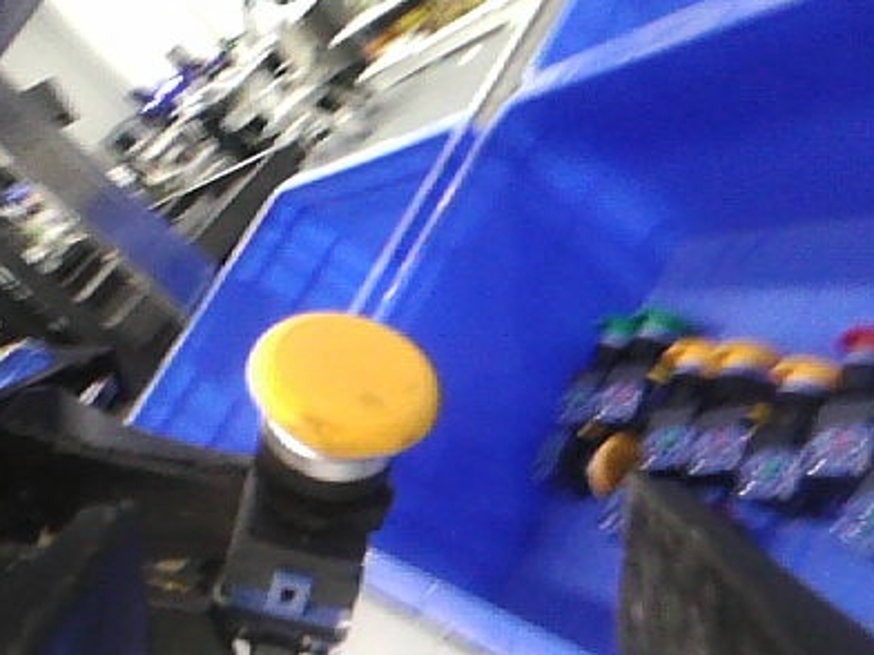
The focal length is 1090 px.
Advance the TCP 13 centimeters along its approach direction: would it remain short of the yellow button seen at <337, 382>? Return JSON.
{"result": false}
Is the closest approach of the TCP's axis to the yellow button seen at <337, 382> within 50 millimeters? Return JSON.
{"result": true}
